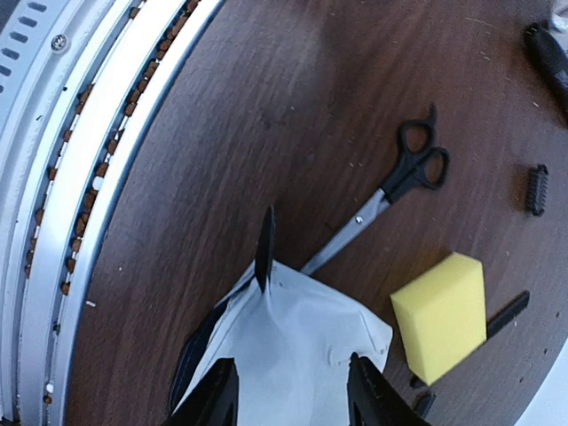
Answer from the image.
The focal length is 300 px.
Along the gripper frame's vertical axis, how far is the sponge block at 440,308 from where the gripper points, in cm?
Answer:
It's 4.8 cm down in the gripper's frame.
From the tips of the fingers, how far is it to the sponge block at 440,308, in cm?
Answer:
13.8 cm from the fingertips.
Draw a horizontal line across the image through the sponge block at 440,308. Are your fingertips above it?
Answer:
No.
